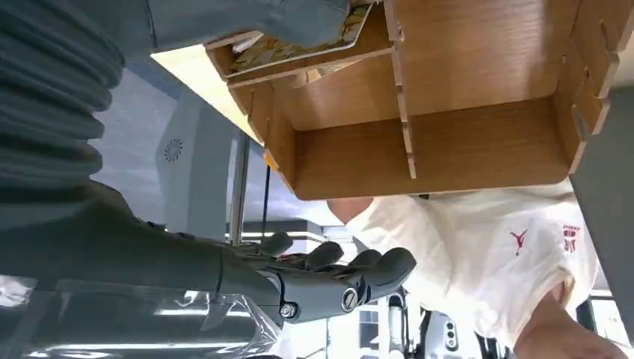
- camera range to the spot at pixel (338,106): 25.6 centimetres
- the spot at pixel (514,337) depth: 65.6 centimetres
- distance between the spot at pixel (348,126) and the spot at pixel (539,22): 14.1 centimetres
